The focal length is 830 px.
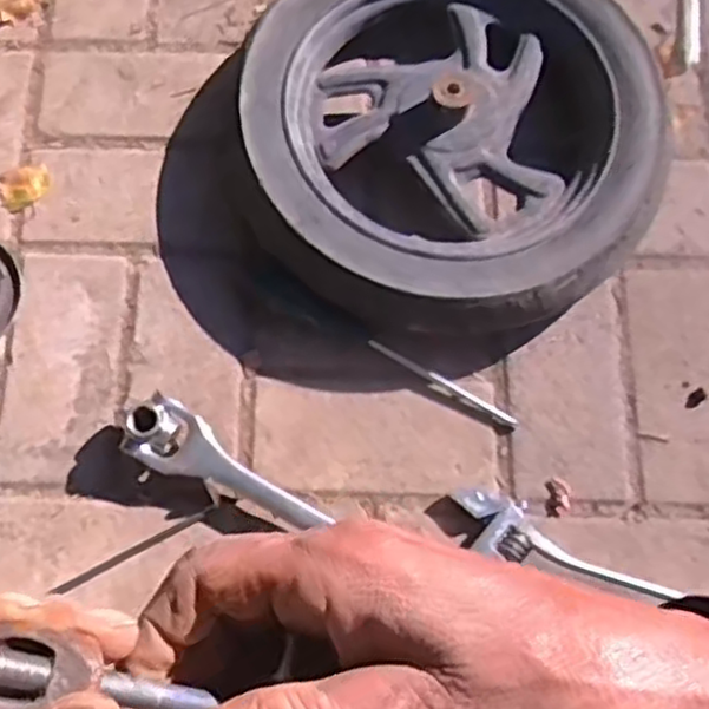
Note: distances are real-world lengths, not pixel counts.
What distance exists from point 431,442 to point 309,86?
0.31 m

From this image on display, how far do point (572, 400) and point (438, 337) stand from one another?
0.12m

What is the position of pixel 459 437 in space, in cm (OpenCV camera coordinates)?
(8.2, 6.4, 67.1)

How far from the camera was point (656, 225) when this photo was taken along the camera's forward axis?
718 millimetres

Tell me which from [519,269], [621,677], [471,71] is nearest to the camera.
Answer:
[621,677]

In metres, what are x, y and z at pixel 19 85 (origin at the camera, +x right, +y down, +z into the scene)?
(-0.305, -0.245, 0.727)

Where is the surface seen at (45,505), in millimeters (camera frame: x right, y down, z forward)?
(-238, 116, 635)

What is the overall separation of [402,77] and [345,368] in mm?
247

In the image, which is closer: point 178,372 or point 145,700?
point 145,700

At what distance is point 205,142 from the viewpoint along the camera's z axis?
0.71 metres

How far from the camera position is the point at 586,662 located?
0.21 metres

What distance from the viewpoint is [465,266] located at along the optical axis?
2.089 feet

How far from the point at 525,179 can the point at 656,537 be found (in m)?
0.29

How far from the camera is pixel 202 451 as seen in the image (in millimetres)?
629

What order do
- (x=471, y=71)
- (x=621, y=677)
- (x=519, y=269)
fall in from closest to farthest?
(x=621, y=677) → (x=519, y=269) → (x=471, y=71)

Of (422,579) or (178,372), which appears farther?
(178,372)

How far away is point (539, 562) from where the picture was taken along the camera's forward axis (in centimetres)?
63.0

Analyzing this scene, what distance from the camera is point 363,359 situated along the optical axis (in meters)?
0.67

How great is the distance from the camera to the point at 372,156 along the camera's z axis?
709 millimetres

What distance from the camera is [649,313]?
0.70 metres

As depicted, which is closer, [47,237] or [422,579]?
[422,579]

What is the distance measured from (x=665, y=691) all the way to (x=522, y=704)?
3.4 cm

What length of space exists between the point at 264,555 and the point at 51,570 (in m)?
0.46
